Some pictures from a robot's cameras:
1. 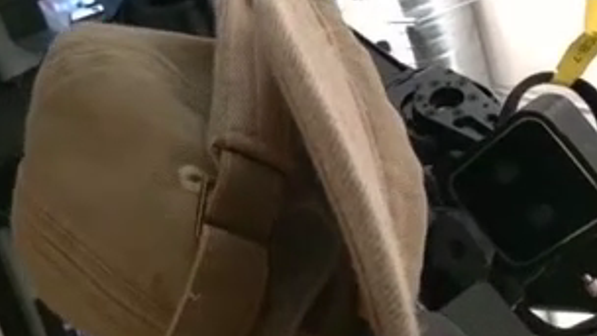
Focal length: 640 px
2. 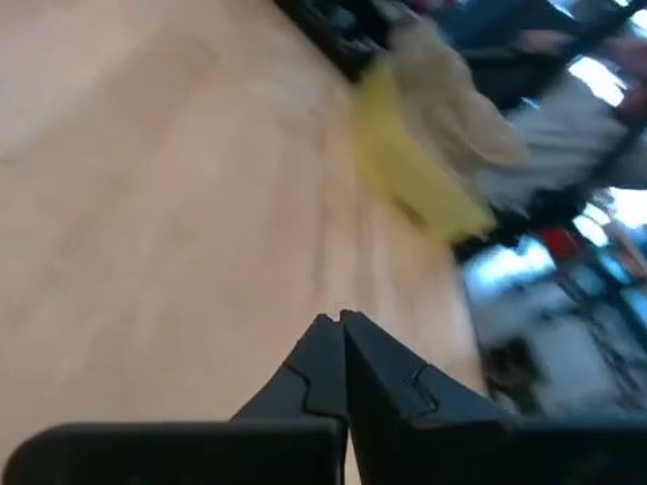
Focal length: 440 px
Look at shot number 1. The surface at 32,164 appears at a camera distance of 5.0 in.
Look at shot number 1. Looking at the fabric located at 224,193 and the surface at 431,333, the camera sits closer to the surface at 431,333.
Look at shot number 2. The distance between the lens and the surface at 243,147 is 13.5 in.
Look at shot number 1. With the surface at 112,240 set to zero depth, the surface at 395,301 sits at -1.3 in.
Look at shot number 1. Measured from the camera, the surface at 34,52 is 36.5 in away.
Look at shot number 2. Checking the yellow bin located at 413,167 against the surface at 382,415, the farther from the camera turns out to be the yellow bin located at 413,167.
